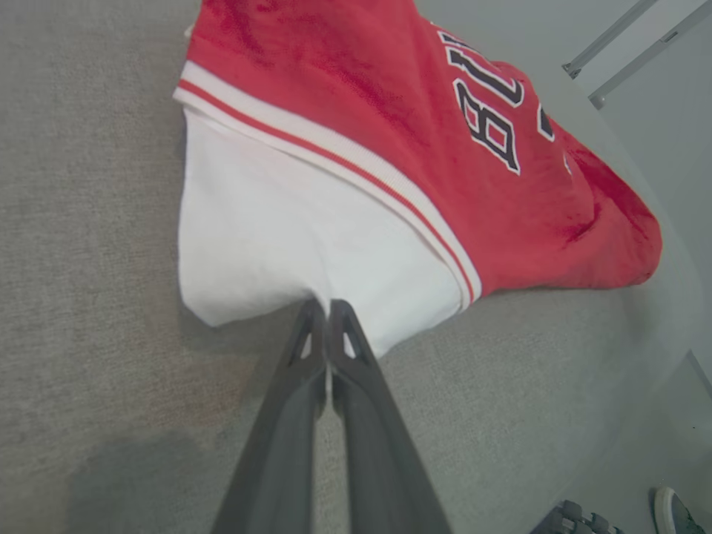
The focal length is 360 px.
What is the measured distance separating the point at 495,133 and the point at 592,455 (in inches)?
8.71

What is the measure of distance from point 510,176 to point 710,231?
3.517 feet

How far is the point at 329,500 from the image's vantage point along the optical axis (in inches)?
5.45

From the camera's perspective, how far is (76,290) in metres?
0.12

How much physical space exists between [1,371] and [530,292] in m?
0.29

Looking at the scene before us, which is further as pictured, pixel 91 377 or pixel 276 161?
pixel 276 161

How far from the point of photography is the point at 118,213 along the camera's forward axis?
0.438 feet

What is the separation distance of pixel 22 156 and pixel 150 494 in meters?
0.13

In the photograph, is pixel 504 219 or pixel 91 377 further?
pixel 504 219

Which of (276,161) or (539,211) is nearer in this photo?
(276,161)

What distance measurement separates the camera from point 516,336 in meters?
0.24

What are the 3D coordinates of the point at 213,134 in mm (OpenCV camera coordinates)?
(-54, -51, 137)

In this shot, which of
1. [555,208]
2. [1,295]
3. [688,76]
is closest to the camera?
[1,295]

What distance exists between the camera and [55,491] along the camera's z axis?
95 mm

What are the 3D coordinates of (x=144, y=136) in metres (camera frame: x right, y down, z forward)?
(-0.091, -0.057, 0.153)

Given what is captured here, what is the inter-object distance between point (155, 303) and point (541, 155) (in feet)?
0.77

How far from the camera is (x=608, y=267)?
0.951 feet

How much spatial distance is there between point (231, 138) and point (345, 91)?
0.05 metres

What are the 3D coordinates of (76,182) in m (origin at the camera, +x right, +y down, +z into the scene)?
(-0.105, -0.032, 0.130)

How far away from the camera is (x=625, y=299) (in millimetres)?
358

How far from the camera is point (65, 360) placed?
0.11 m

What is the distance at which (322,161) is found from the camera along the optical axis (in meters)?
0.15

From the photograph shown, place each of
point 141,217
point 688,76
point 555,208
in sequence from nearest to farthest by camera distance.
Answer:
point 141,217
point 555,208
point 688,76
